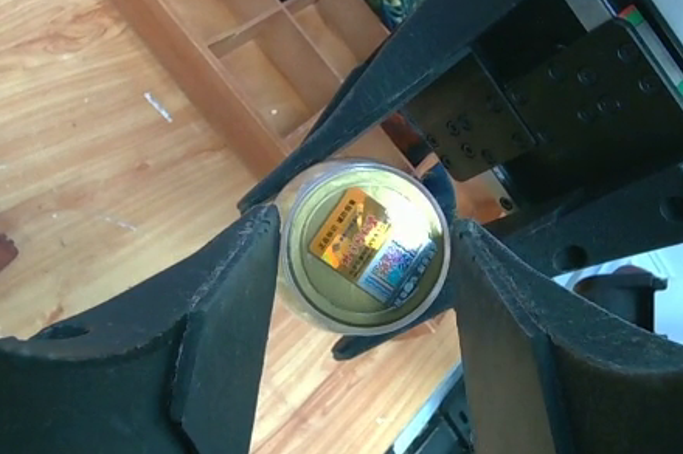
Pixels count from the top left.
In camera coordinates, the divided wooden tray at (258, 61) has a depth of 49.2 centimetres.
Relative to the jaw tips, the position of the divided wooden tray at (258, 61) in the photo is higher.
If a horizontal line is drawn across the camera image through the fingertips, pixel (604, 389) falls below it.
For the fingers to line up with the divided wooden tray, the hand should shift 9.3 centimetres to the left.
